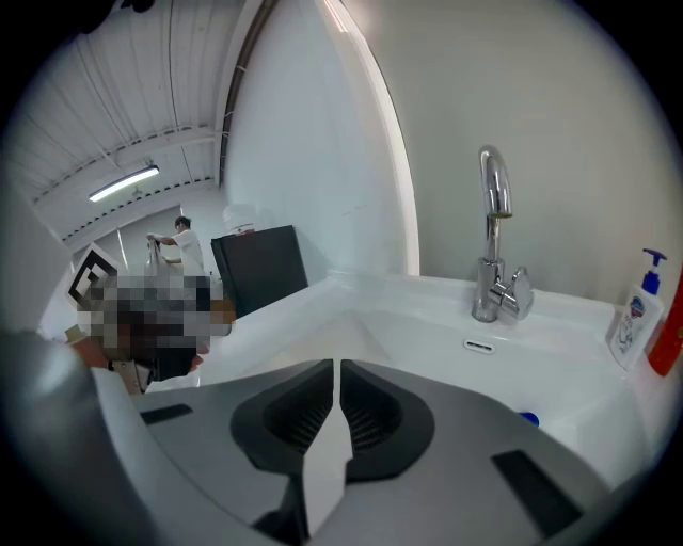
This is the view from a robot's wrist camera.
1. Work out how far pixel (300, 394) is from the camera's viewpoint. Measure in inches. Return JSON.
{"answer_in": 2.8}
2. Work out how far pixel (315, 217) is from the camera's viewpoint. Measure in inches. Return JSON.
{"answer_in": 24.6}
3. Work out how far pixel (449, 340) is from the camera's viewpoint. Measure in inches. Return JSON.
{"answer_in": 9.8}
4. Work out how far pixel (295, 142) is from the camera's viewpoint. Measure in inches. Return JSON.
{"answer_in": 22.2}
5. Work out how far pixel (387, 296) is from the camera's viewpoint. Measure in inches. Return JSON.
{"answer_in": 15.8}
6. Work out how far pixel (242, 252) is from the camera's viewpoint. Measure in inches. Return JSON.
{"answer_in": 25.4}
